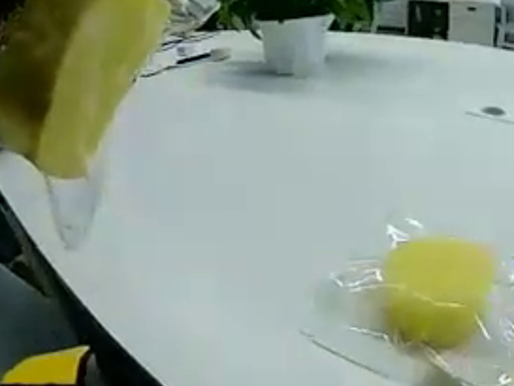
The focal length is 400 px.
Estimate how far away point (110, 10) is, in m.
0.12
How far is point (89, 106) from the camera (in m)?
0.14
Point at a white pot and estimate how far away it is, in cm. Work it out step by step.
Pixel: (294, 44)
Opposite edges: (264, 50), (324, 45)
Size in pixels = √((324 − 264)² + (50 − 45)²) = 60 px
Physical size ≈ 13.0 cm
Distance from the camera = focal length × physical size / size in pixels = 400 × 13.0 / 60 = 86.7 cm
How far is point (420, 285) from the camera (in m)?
0.25
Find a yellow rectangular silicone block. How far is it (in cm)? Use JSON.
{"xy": [83, 31], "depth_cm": 12.2}
